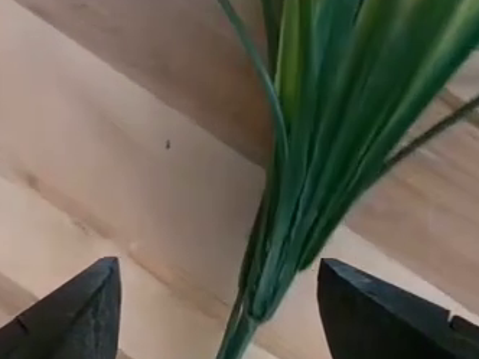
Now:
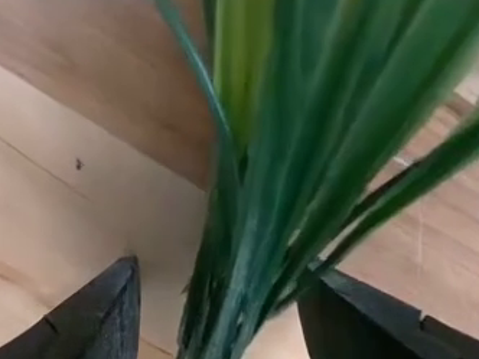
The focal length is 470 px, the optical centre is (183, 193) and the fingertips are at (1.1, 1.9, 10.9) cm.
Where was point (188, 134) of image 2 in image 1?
[253, 124]
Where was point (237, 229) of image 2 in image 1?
[279, 208]
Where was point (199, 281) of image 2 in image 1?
[255, 237]
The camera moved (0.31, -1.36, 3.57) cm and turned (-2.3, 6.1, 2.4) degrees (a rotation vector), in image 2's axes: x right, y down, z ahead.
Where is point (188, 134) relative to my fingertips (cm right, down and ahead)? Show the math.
Same point in image 1: (253, 124)
Lens distortion: small
Corrected for the turn = (253, 124) rotated by (2.3, -6.1, -2.4) degrees = (199, 104)
Parallax in y = 104 - 134 = -30 px
Pixels from centre = 104 - 193 = -89 px
Depth = (focal length * move down - pixels from centre * move ahead) / parallax = (470 * (-1.36) - (-89) * 3.57) / (-30) = (-639.2 - (-317.73)) / (-30) = -321.47 / (-30) = 10.7 cm
Right of the camera = (x - centre x) * depth / focal length = (188 - 183) * 10.7 / 470 = 0.1 cm
Down from the camera = (y - centre y) * depth / focal length = (134 - 193) * 10.7 / 470 = -1.3 cm
Offset = (right, down, depth) - fingertips = (0.1, -1.3, 10.7) - (1.1, 1.9, 10.9) = (-1.0, -3.2, -0.2) cm
Is that point where the fingertips would close? no
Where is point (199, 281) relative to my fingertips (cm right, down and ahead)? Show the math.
Same point in image 1: (255, 237)
Lens distortion: small
Corrected for the turn = (255, 237) rotated by (2.3, -6.1, -2.4) degrees = (206, 216)
Parallax in y = 216 - 281 = -65 px
Pixels from centre = 216 - 193 = 23 px
Depth = (focal length * move down - pixels from centre * move ahead) / parallax = (470 * (-1.36) - 23 * 3.57) / (-65) = (-639.2 - 82.11) / (-65) = -721.31 / (-65) = 11.1 cm
Right of the camera = (x - centre x) * depth / focal length = (199 - 183) * 11.1 / 470 = 0.4 cm
Down from the camera = (y - centre y) * depth / focal length = (281 - 193) * 11.1 / 470 = 2.1 cm
Offset = (right, down, depth) - fingertips = (0.4, 2.1, 11.1) - (1.1, 1.9, 10.9) = (-0.7, 0.2, 0.2) cm
Is that point where the fingertips would close? yes
